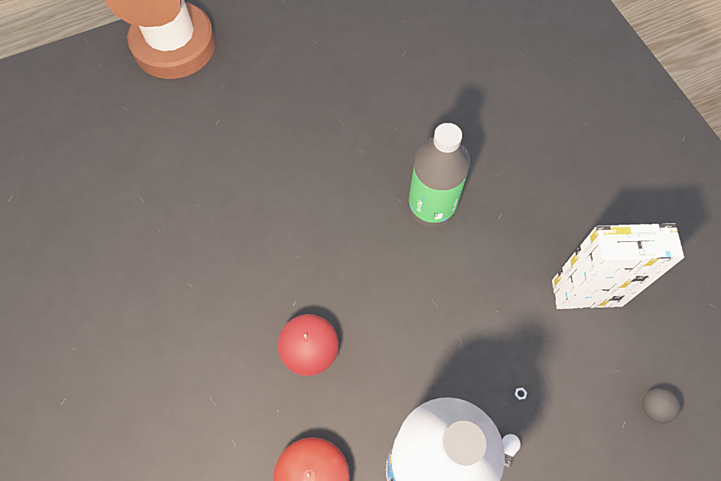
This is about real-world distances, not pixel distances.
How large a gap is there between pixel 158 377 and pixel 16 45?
146.8cm

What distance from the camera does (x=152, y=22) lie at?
84.8 centimetres

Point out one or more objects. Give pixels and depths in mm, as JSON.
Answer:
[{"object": "bottle", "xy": [448, 446], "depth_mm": 441}, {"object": "bulb", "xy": [510, 448], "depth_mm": 720}]

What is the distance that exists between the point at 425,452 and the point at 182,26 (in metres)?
0.693

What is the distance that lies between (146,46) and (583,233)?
0.670 m

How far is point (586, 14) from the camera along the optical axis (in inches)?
39.01

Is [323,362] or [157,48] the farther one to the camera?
[157,48]

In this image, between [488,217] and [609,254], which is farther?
[488,217]

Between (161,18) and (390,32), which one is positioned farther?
(390,32)

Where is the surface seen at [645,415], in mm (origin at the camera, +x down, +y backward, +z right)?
(206, -752, 337)

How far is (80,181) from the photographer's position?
0.876 meters

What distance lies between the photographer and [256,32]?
3.209 feet

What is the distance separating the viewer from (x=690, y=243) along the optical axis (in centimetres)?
83.8

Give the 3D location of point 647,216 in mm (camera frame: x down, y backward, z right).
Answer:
(-32, -854, 386)

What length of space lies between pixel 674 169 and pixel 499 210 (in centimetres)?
25.6

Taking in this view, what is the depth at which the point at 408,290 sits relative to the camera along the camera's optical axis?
0.813 m

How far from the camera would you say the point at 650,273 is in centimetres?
69.0

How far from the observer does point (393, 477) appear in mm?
591
